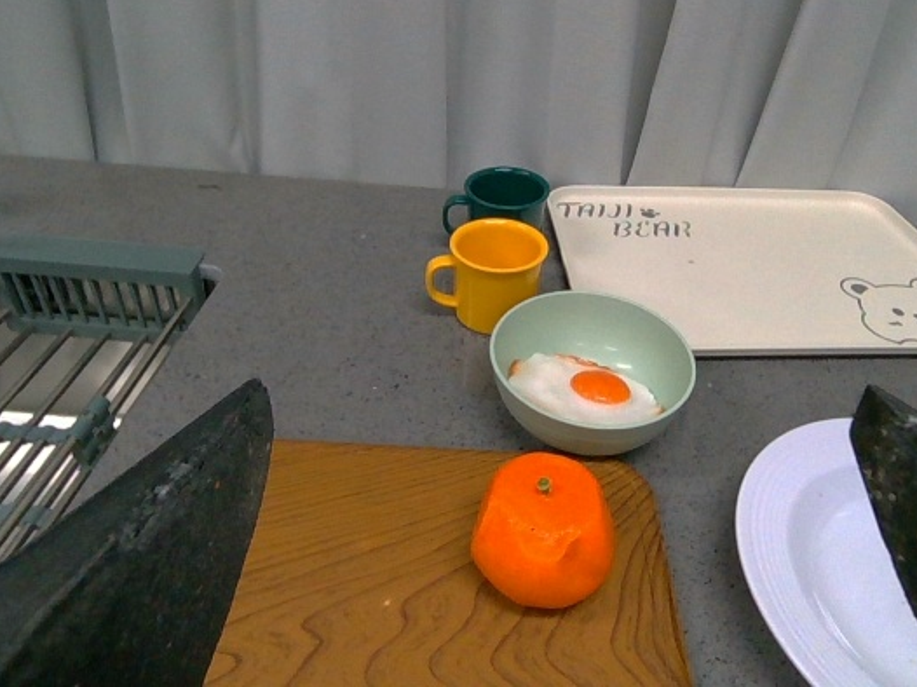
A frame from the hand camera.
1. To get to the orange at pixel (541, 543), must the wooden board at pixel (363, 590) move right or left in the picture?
Right
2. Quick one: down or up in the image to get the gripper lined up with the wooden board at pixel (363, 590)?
Down
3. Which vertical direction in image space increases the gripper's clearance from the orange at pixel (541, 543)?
Up
